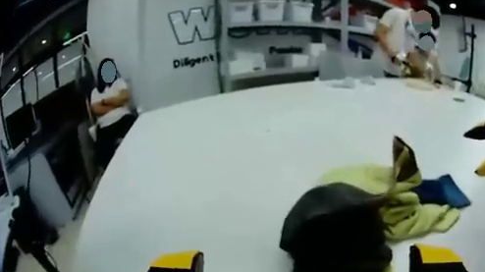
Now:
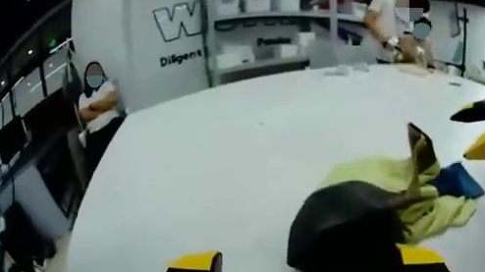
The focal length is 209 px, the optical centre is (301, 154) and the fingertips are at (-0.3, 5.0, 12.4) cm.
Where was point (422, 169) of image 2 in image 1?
[405, 177]
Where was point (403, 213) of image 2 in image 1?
[384, 214]
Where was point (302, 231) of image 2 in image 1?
[294, 221]
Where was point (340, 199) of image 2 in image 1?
[326, 196]
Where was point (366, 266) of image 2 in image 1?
[347, 255]
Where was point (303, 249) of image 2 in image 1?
[294, 235]
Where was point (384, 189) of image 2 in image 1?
[365, 190]
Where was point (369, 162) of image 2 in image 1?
[356, 167]
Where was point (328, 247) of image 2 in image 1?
[314, 234]
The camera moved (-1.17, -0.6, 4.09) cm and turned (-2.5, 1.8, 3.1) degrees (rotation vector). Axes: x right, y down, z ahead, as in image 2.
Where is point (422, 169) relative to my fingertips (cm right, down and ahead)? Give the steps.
Match in image 1: (405, 177)
Lens distortion: too large to triangulate
Depth by eye: about 21.8 cm
Right of the camera: about 14.4 cm
Down from the camera: about 1.7 cm
Offset = (right, down, depth) - fingertips = (14.4, 1.7, 21.8) - (-0.3, 5.0, 12.4) = (14.7, -3.3, 9.4) cm
Between the fingers? no
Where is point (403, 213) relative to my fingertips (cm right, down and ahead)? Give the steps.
Match in image 1: (384, 214)
Lens distortion: too large to triangulate
Depth by eye: about 20.8 cm
Right of the camera: about 11.4 cm
Down from the camera: about 6.6 cm
Offset = (right, down, depth) - fingertips = (11.4, 6.6, 20.8) - (-0.3, 5.0, 12.4) = (11.7, 1.6, 8.4) cm
Between the fingers? no
